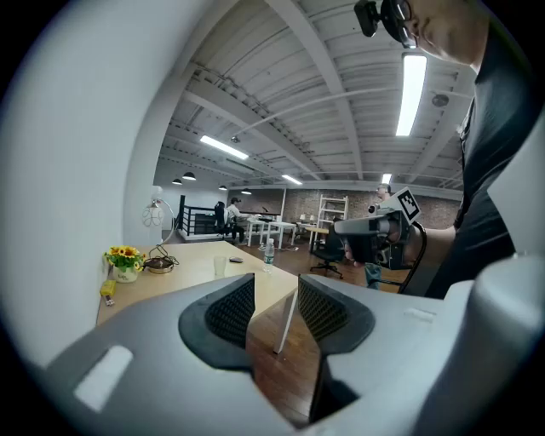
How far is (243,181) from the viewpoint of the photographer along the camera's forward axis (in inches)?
226.04

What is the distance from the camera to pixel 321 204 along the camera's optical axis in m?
5.12

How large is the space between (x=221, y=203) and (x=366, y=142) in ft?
12.54

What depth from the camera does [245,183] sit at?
5757 millimetres

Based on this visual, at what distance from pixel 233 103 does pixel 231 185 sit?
13.734 feet

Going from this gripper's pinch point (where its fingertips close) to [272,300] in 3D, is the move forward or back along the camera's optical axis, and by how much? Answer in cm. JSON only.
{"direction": "forward", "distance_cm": 44.0}

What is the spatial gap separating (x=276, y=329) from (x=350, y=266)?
272.5cm

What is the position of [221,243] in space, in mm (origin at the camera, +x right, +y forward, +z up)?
(-550, 1286, -298)

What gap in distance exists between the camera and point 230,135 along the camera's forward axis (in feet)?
9.52

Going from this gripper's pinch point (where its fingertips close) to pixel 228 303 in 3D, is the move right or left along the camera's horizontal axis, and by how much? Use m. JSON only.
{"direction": "left", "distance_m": 0.035}

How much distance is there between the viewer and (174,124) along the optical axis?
228.7 centimetres

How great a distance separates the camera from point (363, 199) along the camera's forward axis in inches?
169.70

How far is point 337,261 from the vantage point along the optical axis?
223.4cm

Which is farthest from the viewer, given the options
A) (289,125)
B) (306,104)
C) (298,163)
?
(298,163)

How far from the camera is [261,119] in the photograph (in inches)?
86.16

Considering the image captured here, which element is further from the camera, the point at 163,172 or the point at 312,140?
the point at 163,172

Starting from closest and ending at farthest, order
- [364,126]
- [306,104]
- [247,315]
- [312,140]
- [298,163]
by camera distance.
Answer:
[247,315], [306,104], [364,126], [312,140], [298,163]

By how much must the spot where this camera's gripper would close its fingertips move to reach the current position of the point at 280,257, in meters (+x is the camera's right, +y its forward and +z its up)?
(0.167, 3.169, -1.047)

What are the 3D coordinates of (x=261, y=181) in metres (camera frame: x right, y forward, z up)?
(-0.589, 5.720, 1.553)

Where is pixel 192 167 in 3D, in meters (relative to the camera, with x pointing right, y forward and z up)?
(-3.719, 5.063, 2.208)

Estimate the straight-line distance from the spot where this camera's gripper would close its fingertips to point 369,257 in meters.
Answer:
0.22

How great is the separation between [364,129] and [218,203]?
12.139ft

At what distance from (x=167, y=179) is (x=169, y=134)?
2731mm

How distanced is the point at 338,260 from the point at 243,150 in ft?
13.13

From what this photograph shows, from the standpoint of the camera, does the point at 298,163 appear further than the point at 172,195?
No

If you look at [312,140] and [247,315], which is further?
[312,140]

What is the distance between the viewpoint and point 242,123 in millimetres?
1953
